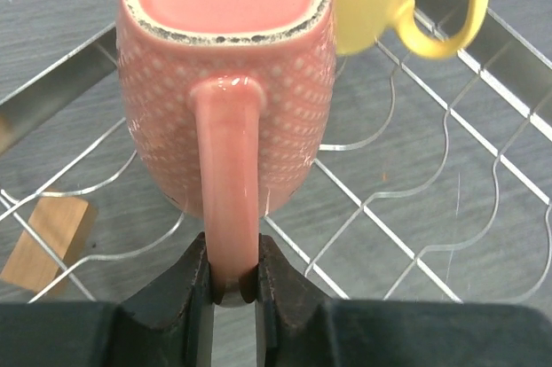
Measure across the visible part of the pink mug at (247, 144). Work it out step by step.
True size: about 6.0 cm
Edge pixels: (136, 144), (319, 144)
Apparent size = 319 - 136 = 183 px
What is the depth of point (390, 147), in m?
0.26
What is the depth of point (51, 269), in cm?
19.0
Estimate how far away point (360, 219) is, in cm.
24.5
